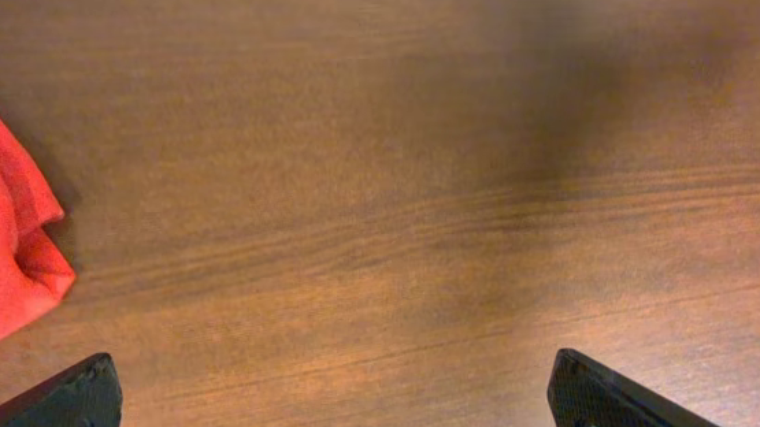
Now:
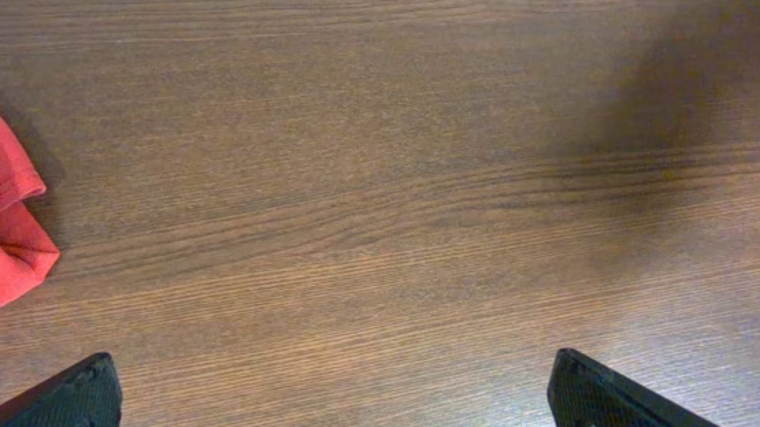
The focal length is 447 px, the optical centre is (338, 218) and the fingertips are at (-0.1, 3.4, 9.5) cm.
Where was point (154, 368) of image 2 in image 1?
[163, 388]
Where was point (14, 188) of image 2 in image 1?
[34, 213]
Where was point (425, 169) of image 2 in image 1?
[426, 193]
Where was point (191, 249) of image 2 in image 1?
[200, 271]
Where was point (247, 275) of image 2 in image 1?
[254, 297]
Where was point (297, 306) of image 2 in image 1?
[302, 327]
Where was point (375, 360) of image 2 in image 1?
[380, 380]
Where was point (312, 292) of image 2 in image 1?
[318, 313]
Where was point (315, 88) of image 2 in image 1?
[319, 115]
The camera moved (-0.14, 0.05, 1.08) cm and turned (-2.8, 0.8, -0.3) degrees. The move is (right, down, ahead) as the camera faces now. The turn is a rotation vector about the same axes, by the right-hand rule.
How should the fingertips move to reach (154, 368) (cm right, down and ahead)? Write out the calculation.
Match in image 1: (163, 388)
Lens distortion: small
Corrected for the turn = (163, 388) rotated by (2.8, -0.8, 0.3) degrees = (158, 363)
Disparity in y = 363 - 368 = -5 px, too small to triangulate
Depth ≈ 26.2 cm
Right of the camera ≈ -10.9 cm
Down from the camera ≈ 8.9 cm
Offset = (right, down, depth) - fingertips = (-10.9, 8.9, 26.2) - (-0.1, 3.4, 9.5) = (-10.8, 5.5, 16.7) cm
Would closing now pinch that exact spot? no
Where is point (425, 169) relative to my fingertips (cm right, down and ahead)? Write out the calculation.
Match in image 1: (426, 193)
Lens distortion: small
Corrected for the turn = (426, 193) rotated by (2.8, -0.8, 0.3) degrees = (420, 172)
Disparity in x = 420 - 425 = -5 px, too small to triangulate
Depth ≈ 32.4 cm
Right of the camera = (x - centre x) * depth / focal length = (425 - 338) * 32.4 / 447 = 6.3 cm
Down from the camera = (y - centre y) * depth / focal length = (169 - 218) * 32.4 / 447 = -3.6 cm
Offset = (right, down, depth) - fingertips = (6.3, -3.6, 32.4) - (-0.1, 3.4, 9.5) = (6.4, -7.0, 22.9) cm
Would closing now pinch that exact spot? no
